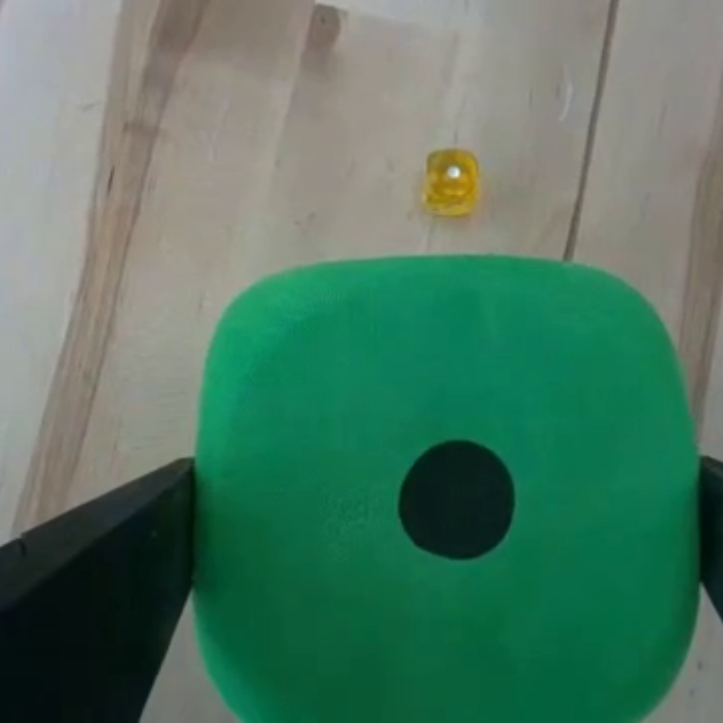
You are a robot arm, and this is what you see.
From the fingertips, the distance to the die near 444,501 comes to 12 mm.
